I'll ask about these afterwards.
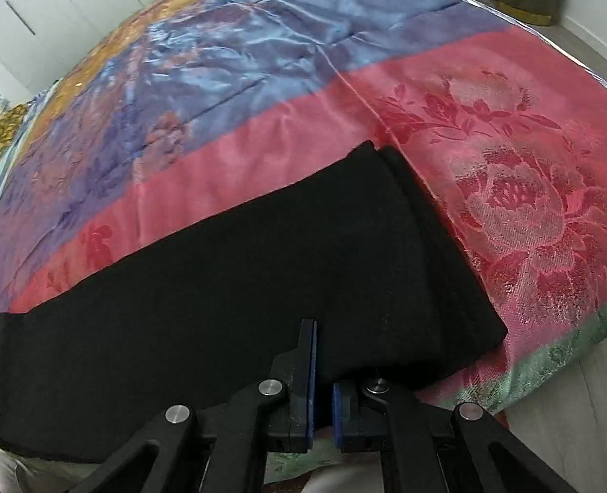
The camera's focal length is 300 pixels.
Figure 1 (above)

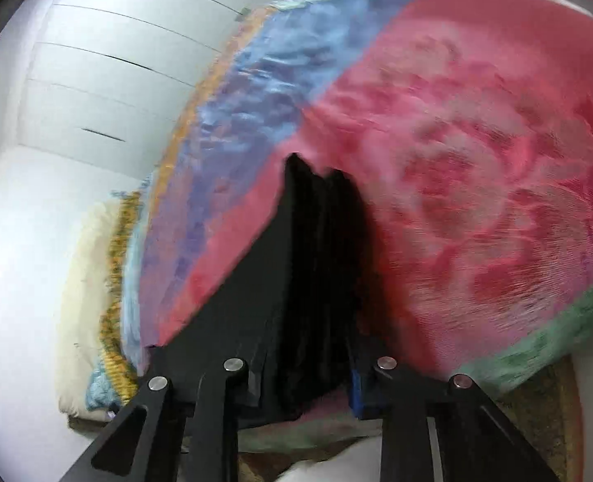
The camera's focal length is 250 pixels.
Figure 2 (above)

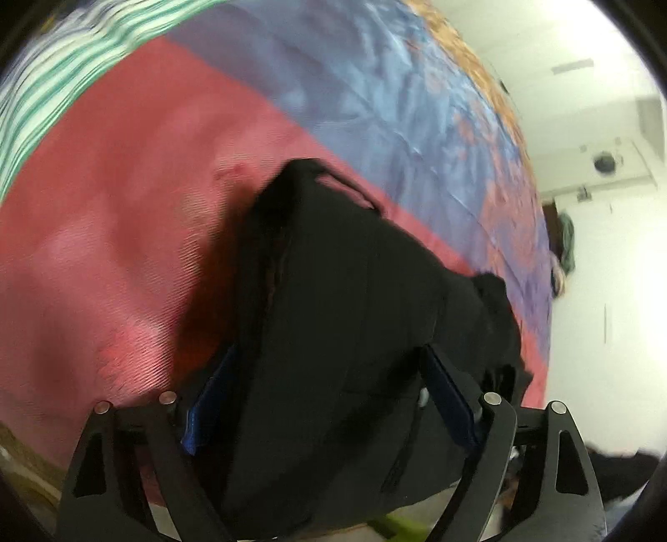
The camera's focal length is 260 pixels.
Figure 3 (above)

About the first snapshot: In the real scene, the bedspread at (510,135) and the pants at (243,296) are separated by 182 mm, point to point.
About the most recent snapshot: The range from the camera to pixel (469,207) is 277 mm.
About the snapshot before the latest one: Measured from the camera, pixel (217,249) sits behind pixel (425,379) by 255 mm.
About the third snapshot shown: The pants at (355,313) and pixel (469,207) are 270 mm apart.
